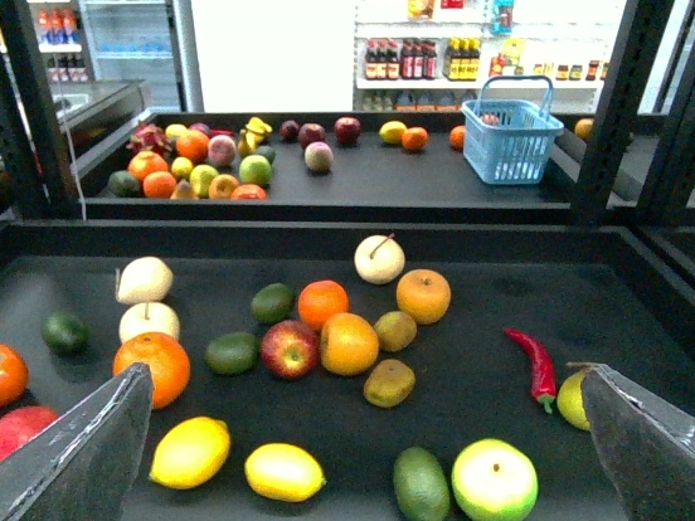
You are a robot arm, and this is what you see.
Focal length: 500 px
longest extent of the lemon = 9 cm.
the lemon est. width = 6 cm.
the shelf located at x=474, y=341 vs the lemon nearer camera = The lemon.
dist the lemon located at x=286, y=472 to the shelf = 37 cm.
